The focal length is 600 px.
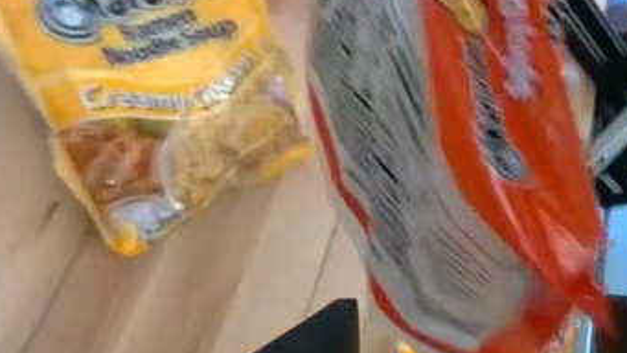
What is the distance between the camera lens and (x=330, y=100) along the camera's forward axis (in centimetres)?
15.3

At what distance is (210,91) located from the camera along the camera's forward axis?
294 mm

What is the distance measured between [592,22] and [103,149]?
56.2cm

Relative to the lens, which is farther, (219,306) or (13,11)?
(219,306)

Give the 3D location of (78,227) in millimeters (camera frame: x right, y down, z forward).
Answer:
(-102, 23, 283)

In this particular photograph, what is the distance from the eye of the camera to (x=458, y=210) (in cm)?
12.1

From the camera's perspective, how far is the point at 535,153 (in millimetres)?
115

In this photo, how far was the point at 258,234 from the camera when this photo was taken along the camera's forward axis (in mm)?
341

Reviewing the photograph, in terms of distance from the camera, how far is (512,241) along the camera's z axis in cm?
11.2

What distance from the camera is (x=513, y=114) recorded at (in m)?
0.119

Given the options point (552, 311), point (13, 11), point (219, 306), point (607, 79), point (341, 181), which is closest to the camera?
point (552, 311)

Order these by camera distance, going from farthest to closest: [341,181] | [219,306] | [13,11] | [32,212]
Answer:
[219,306]
[32,212]
[13,11]
[341,181]

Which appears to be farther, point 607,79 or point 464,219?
point 607,79

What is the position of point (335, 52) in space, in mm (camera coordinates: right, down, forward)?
(6, -31, 151)

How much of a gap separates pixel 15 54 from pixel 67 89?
20mm

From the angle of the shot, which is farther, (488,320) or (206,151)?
(206,151)

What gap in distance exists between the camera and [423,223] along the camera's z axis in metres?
0.130

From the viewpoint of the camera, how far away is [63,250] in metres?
0.277

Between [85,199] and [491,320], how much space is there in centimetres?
19.2

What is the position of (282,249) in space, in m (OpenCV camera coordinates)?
(-0.017, 0.042, 0.350)

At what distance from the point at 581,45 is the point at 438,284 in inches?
23.65

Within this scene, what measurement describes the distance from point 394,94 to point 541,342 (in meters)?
0.063
